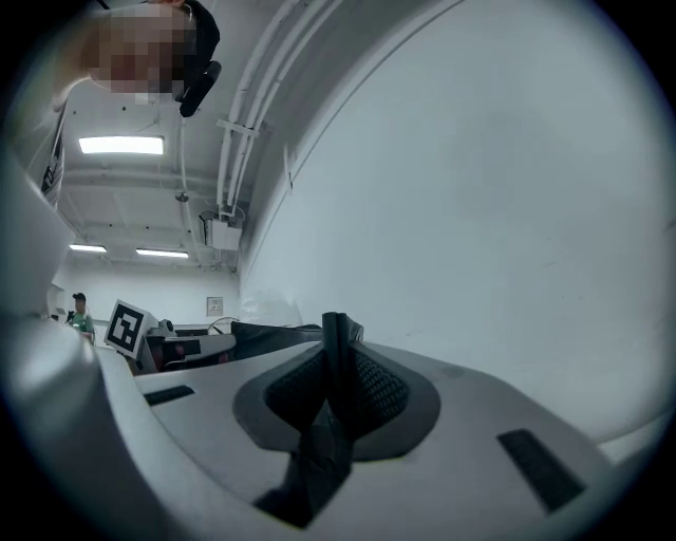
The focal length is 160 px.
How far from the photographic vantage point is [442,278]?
0.329 m

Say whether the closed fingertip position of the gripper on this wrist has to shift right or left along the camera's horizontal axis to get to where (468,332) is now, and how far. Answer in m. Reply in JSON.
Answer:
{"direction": "right", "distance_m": 0.280}

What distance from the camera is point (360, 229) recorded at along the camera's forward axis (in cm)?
53.8

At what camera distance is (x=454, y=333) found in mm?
294

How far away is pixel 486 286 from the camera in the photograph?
0.252 metres

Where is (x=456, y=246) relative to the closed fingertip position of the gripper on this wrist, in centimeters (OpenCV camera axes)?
(26.4, -9.8, 19.7)

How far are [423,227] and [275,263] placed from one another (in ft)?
3.999

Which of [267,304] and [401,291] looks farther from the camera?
[267,304]

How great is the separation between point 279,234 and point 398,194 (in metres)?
1.071

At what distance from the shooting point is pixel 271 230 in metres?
1.457

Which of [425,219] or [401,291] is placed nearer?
[425,219]

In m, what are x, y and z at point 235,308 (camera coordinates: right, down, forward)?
(-3.016, 1.177, 4.003)

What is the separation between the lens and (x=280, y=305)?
2.807 feet

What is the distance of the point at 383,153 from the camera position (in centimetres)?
45.7

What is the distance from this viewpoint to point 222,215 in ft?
6.902

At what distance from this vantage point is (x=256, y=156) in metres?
1.950

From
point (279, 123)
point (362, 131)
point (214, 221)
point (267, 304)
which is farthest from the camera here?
point (214, 221)

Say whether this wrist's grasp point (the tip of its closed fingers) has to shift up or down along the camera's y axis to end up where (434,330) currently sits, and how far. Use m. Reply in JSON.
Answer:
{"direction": "down", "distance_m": 0.097}

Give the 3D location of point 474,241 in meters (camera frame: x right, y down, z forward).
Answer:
(0.282, -0.054, 0.273)

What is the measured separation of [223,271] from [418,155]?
5.240 m

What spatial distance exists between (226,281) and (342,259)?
189.59 inches

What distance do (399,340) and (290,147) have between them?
5.729 feet

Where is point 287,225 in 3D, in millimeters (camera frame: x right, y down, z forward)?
(-381, -301, 1105)

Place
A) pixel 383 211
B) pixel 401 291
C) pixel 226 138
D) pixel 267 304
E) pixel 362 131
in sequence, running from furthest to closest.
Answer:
pixel 226 138
pixel 267 304
pixel 362 131
pixel 383 211
pixel 401 291

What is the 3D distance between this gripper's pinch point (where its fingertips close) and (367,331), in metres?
0.430

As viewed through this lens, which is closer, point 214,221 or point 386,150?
point 386,150

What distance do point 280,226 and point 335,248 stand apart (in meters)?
0.805
